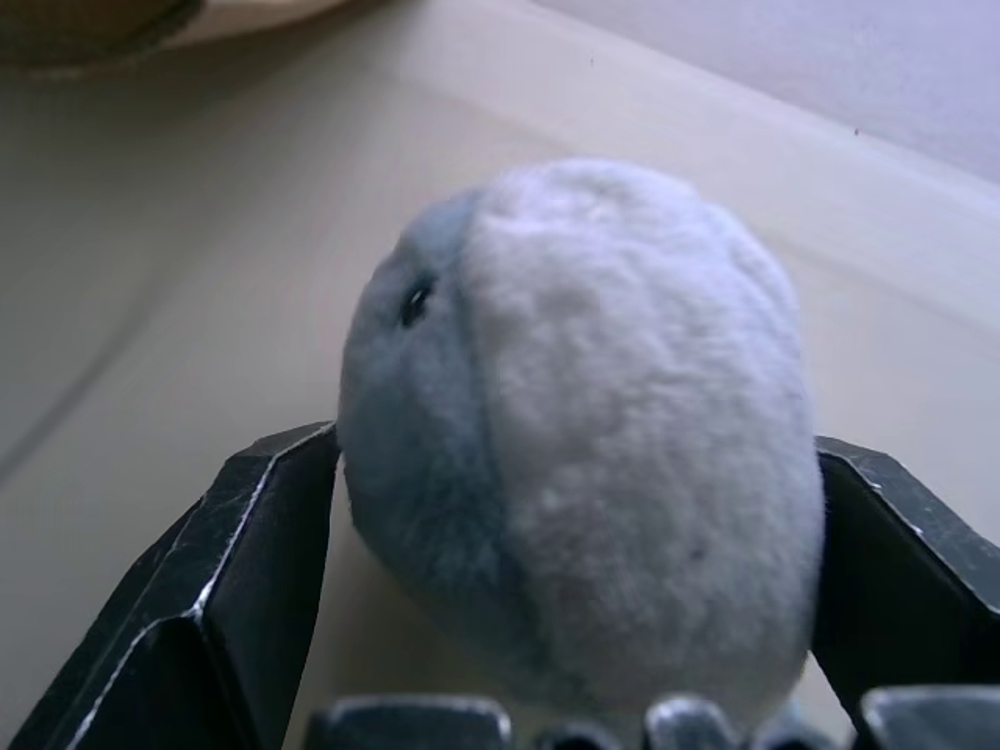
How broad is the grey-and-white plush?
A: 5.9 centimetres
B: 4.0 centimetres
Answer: A: 5.9 centimetres
